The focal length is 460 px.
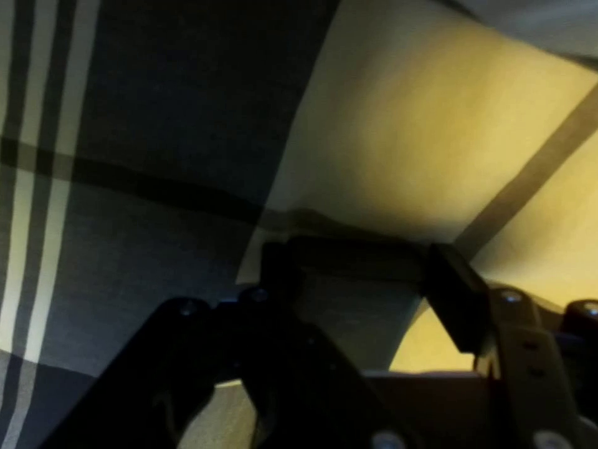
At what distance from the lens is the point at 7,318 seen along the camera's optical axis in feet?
0.53

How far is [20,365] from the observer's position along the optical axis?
0.17 meters

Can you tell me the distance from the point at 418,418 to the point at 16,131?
5.13 inches

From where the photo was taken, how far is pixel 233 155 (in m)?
0.14

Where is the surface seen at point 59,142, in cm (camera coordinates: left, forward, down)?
(7.1, 13.2, -2.4)

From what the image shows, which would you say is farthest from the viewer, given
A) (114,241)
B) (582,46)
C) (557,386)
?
(114,241)

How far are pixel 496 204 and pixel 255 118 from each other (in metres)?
0.08

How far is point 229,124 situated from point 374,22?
0.05 m

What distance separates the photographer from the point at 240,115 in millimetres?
132

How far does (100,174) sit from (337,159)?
0.07m

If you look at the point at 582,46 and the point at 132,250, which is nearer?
the point at 582,46

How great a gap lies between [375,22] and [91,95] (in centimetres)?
8.1

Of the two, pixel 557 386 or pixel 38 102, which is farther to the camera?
pixel 38 102

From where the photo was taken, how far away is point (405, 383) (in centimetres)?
9.5

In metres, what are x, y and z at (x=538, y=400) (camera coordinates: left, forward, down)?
(-0.041, 0.081, 0.030)

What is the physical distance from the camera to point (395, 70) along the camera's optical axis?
130 millimetres

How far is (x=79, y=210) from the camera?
0.14 m

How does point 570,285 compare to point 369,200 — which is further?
point 570,285

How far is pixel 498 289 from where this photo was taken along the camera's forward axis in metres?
0.13

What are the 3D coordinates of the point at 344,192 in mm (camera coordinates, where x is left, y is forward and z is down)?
(-14, 147, -10)

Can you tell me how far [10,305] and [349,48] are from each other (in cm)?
14.4

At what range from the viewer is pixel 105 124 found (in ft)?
0.43

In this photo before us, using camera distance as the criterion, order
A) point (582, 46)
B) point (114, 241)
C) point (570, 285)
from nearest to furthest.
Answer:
1. point (582, 46)
2. point (114, 241)
3. point (570, 285)
